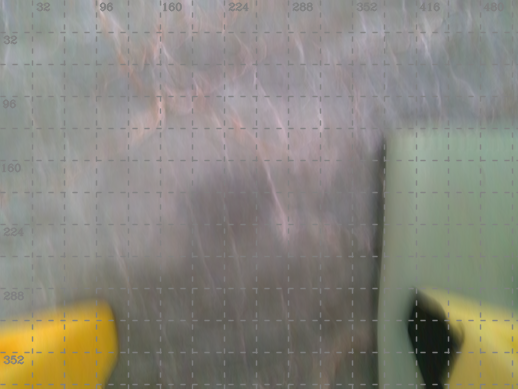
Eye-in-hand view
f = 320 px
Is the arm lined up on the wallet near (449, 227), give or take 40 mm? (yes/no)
no
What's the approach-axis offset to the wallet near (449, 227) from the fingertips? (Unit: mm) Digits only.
9
